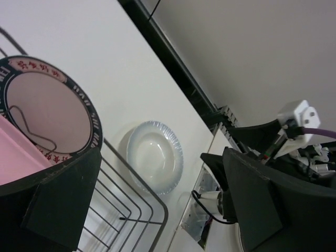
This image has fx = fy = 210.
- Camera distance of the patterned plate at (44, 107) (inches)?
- ~11.4 in
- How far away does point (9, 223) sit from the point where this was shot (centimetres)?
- ~6.5 cm
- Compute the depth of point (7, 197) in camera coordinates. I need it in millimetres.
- ~64 mm
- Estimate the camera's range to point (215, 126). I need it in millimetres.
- ~829 mm
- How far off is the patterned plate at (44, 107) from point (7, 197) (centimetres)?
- ~26.4 cm
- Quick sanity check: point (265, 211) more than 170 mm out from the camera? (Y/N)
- N
